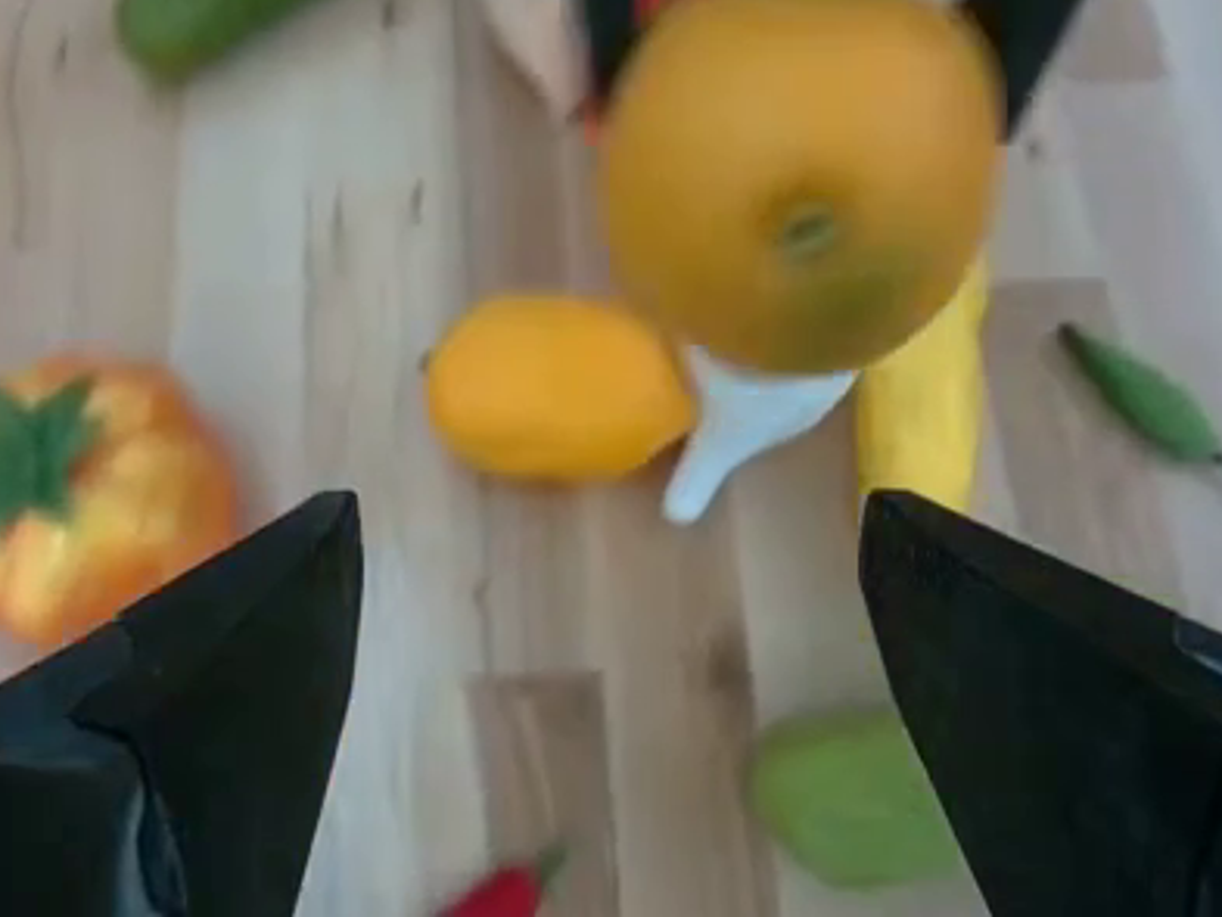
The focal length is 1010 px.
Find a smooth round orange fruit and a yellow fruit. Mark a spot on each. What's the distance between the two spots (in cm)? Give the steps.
Smooth round orange fruit: pixel (803, 113), depth ≈ 11.4 cm
Yellow fruit: pixel (561, 402), depth ≈ 26.9 cm
Difference across the image ≈ 4.3 cm
Depth difference = 26.9 - 11.4 = 15.5 cm
Straight-line distance = √(difference across the image² + depth difference²) = √(4.3² + 15.5²) = 16.1 cm
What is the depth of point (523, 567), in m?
0.302
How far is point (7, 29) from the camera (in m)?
0.363
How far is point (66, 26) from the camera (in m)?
0.364
